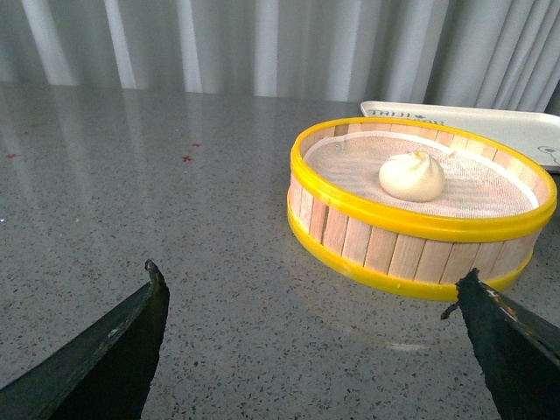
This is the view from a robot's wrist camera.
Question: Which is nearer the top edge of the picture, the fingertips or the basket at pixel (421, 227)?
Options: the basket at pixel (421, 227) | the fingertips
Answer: the basket at pixel (421, 227)

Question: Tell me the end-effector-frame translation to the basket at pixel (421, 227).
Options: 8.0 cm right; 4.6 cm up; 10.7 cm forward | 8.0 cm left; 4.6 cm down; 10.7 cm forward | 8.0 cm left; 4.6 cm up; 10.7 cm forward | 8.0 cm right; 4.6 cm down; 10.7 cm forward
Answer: 8.0 cm right; 4.6 cm down; 10.7 cm forward

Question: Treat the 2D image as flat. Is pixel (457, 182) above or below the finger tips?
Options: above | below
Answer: above

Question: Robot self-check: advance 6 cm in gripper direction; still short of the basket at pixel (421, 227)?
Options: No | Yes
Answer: Yes

